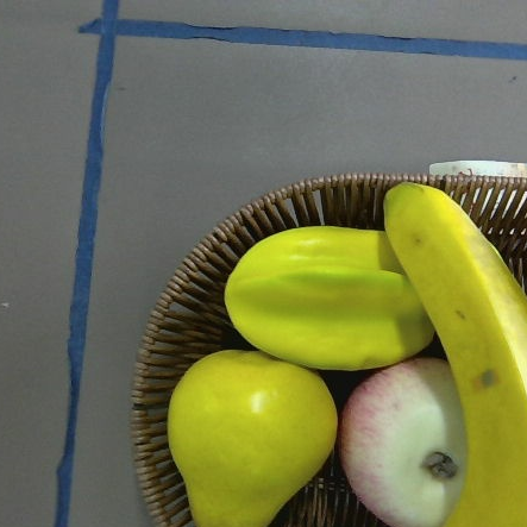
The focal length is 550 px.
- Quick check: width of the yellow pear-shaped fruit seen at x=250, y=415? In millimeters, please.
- 71mm
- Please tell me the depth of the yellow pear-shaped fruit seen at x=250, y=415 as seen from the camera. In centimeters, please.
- 22.9cm
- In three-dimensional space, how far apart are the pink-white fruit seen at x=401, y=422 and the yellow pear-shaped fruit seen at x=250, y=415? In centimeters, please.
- 6.4cm
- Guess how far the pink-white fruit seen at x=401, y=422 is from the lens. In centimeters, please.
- 23.1cm
